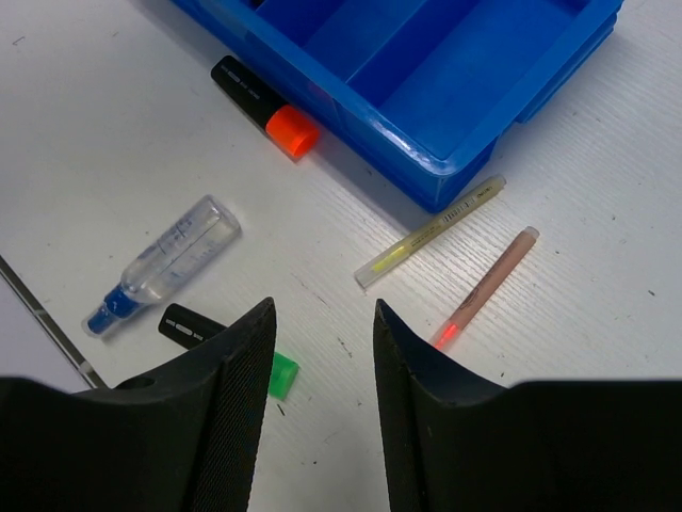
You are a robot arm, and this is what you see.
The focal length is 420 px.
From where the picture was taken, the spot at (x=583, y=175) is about 274 mm away.
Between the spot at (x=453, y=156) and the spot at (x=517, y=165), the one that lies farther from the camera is the spot at (x=517, y=165).
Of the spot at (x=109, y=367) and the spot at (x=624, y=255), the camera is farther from the spot at (x=109, y=367).
